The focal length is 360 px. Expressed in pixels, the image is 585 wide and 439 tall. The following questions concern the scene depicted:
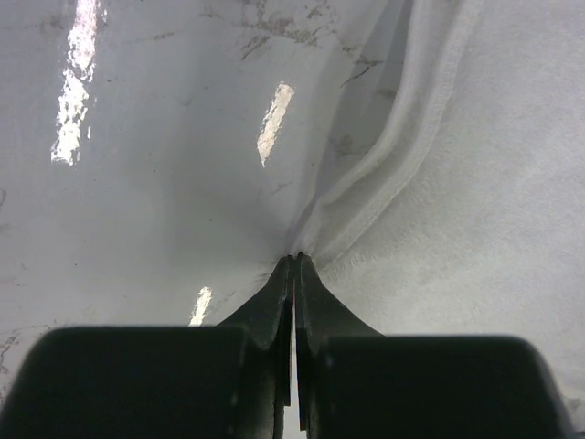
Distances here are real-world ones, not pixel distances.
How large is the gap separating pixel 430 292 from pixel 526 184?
0.067 m

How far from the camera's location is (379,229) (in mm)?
155

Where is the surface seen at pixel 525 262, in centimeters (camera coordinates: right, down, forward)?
(11.8, 2.1, 18.5)

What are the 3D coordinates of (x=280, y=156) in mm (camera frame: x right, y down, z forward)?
(-6, -23, 131)

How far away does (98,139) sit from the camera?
0.110 meters

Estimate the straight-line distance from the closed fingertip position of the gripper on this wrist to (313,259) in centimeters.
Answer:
1.0

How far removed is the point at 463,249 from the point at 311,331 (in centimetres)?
12.1

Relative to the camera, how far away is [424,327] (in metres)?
0.197

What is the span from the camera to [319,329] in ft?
0.253

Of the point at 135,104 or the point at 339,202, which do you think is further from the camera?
the point at 339,202

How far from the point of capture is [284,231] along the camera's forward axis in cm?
14.8

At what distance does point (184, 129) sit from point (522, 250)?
0.169m

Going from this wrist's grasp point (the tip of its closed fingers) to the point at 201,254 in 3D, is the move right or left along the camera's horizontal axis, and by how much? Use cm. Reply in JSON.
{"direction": "left", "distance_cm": 3.7}

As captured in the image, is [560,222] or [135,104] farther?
[560,222]

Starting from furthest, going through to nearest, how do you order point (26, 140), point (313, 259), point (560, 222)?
point (560, 222) > point (313, 259) > point (26, 140)

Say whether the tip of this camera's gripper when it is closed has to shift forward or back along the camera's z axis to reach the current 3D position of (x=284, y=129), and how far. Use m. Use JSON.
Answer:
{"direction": "back", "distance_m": 0.023}

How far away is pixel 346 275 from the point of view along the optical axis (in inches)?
6.48

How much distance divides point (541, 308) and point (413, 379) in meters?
0.232

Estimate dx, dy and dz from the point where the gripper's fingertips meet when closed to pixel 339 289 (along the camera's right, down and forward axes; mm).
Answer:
(21, 13, 19)

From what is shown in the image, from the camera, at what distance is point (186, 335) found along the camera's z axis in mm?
34

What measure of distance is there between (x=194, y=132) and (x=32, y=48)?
0.153ft

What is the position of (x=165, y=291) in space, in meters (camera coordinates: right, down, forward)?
(-0.054, 0.029, 0.146)

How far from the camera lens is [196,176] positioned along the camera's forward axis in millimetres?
126

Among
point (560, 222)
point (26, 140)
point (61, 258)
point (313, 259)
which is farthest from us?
point (560, 222)

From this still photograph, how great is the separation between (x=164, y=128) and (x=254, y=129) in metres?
0.029

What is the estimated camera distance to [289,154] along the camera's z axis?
0.131 m

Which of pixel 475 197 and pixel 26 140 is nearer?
pixel 26 140
